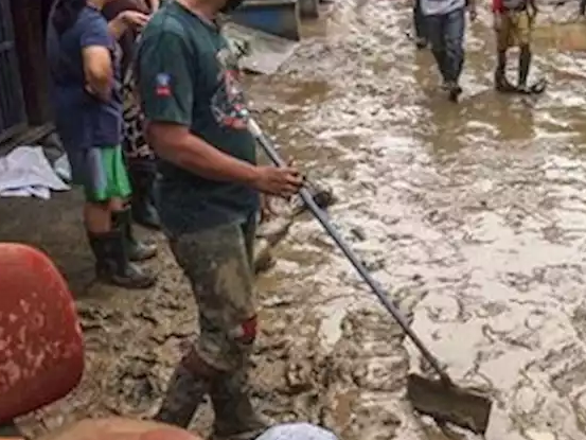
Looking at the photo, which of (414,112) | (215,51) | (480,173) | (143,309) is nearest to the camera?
(215,51)

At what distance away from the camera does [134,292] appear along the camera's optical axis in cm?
549

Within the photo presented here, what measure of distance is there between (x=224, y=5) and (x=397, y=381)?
5.72ft

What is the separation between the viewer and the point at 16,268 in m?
2.76

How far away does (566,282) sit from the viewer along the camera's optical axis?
531 centimetres

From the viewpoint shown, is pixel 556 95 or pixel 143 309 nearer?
pixel 143 309

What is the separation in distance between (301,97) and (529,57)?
236 cm

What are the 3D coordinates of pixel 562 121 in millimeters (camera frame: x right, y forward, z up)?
(2290, 8878, 840)

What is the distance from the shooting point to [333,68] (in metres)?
12.5

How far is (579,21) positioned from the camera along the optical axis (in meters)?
15.2

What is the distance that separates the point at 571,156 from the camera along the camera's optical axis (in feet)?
25.4

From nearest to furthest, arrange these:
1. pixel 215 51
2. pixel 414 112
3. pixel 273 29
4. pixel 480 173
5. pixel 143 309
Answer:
pixel 215 51, pixel 143 309, pixel 480 173, pixel 414 112, pixel 273 29

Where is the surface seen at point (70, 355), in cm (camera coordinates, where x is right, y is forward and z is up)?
(-58, 285, -35)

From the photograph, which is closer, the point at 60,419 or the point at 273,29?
the point at 60,419

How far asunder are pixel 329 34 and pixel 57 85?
10.8 m

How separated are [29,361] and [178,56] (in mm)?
1093

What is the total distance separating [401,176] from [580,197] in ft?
4.46

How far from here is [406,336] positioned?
4.80 m

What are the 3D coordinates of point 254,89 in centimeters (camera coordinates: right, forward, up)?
(-41, 1155, 141)

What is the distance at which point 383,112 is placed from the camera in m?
9.78

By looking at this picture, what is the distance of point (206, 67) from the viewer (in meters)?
3.45

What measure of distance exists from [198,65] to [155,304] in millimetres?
2127

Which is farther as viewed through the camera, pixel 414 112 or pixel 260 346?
pixel 414 112
